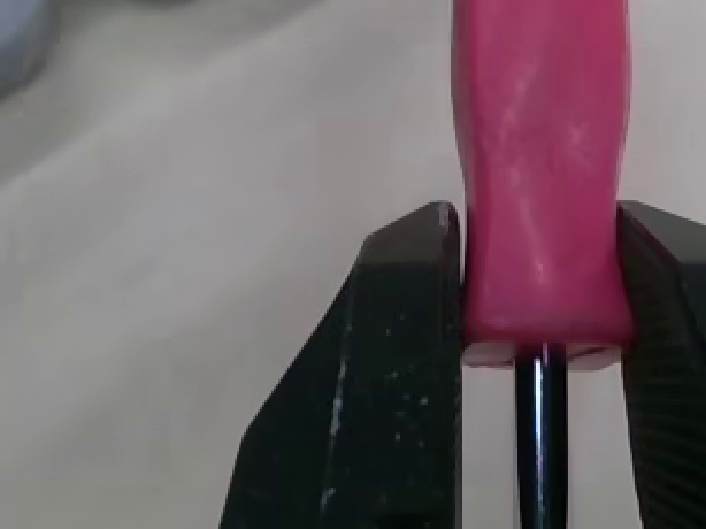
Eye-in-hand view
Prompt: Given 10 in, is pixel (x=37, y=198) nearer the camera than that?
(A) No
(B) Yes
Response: (B) Yes

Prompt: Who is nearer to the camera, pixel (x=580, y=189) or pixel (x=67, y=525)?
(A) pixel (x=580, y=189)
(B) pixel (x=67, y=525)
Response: (A) pixel (x=580, y=189)

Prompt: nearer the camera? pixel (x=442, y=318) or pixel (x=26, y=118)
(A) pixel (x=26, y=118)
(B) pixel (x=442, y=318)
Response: (B) pixel (x=442, y=318)

